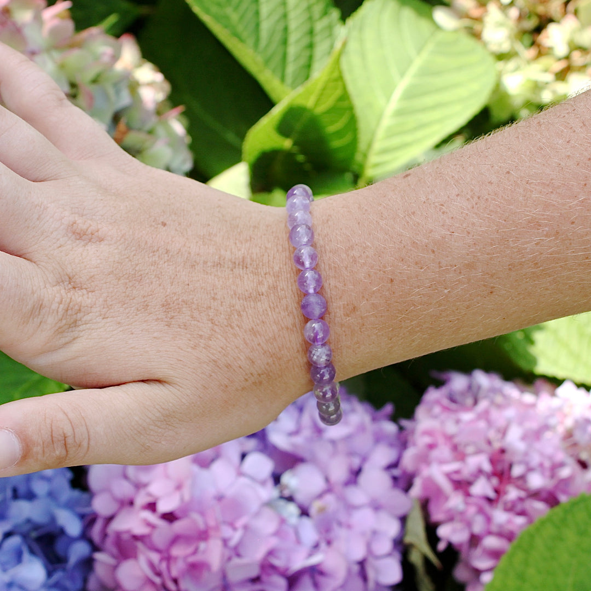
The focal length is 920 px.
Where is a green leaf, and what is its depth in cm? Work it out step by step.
Position in the image: (303, 133)
Opposite edges: (255, 190), (345, 87)
Apparent size = √((345 - 255)² + (190 - 87)²) = 137 px
Actual size ≈ 5.0 cm
Distance from the camera = focal length × actual size / apparent size = 920 × 5.0 / 137 = 33.6 cm
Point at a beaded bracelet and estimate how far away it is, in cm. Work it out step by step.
Position in the image: (312, 305)
Opposite edges: (296, 186), (331, 423)
Apparent size = √((331 - 296)² + (423 - 186)²) = 240 px
Actual size ≈ 6.7 cm
Distance from the camera = focal length × actual size / apparent size = 920 × 6.7 / 240 = 25.7 cm
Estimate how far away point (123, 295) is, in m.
0.250
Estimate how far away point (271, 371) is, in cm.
25.8
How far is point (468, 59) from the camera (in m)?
0.351
